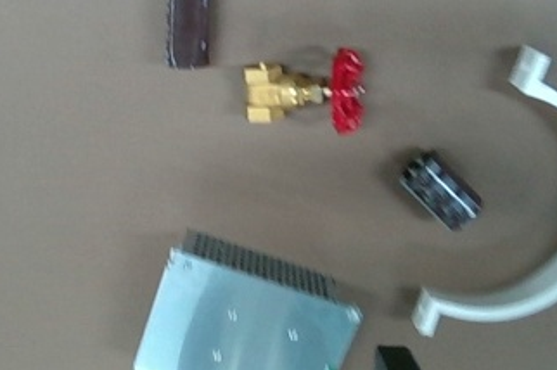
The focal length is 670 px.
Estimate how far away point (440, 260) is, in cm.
45.9
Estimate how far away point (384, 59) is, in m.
0.43
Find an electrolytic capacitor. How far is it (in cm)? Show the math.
Pixel: (440, 189)
Edges: (409, 159), (471, 222)
Size in pixels = √((471 − 409)² + (222 − 159)²) = 88 px
True size ≈ 5.4 cm
Depth = focal length × true size ÷ size in pixels = 670 × 5.4 ÷ 88 = 41.1 cm
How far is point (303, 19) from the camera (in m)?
0.42
